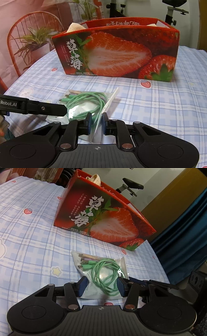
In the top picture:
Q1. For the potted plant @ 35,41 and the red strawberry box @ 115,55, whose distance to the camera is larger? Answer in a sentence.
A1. For the potted plant @ 35,41 versus the red strawberry box @ 115,55, the deeper object is the potted plant.

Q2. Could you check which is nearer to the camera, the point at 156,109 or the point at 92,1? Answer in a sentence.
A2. Between the point at 92,1 and the point at 156,109, the nearer to the camera turns out to be the point at 156,109.

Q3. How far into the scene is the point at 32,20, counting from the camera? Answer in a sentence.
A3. In camera coordinates, the point at 32,20 has a depth of 445mm.

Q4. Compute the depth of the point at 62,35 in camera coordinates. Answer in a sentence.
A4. The camera sees the point at 62,35 at a depth of 226mm.

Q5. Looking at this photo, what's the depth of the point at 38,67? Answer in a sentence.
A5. The point at 38,67 has a depth from the camera of 422mm.

